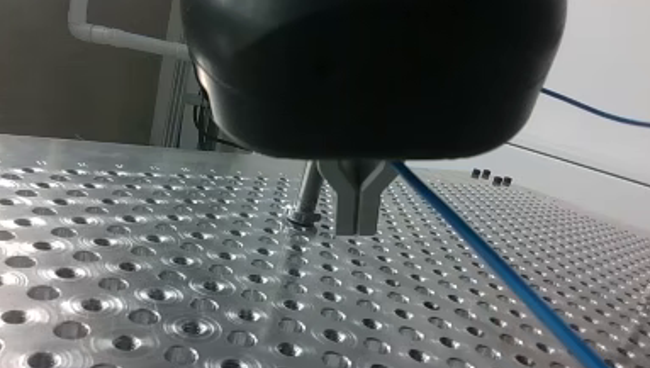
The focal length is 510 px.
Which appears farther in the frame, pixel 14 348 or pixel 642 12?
pixel 642 12

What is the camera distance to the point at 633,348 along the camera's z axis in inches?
8.75

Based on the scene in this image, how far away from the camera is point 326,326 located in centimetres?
16.9

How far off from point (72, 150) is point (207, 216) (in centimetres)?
9.9

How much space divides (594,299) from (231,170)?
0.742ft

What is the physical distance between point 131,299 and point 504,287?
180 mm

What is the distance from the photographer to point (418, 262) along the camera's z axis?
10.11 inches

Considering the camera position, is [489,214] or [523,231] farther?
[489,214]

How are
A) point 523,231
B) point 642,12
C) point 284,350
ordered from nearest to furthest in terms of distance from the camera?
1. point 284,350
2. point 523,231
3. point 642,12

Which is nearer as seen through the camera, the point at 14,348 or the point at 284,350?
the point at 14,348

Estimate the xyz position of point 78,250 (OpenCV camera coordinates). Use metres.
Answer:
(-0.083, 0.022, 0.174)

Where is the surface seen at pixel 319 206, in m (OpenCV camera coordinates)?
(-0.003, 0.013, 0.309)

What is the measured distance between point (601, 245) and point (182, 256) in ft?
1.22

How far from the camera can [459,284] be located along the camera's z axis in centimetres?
24.2

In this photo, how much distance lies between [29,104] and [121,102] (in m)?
0.41

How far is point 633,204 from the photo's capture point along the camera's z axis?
3.194 feet

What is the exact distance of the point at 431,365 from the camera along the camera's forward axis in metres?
0.16

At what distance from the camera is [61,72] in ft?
7.34

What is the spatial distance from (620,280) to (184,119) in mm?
1866

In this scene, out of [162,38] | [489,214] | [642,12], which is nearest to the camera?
[489,214]

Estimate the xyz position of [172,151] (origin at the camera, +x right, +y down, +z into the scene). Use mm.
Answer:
(-102, -21, 342)

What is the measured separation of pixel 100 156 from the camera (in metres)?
0.29

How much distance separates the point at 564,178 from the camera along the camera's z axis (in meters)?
1.06
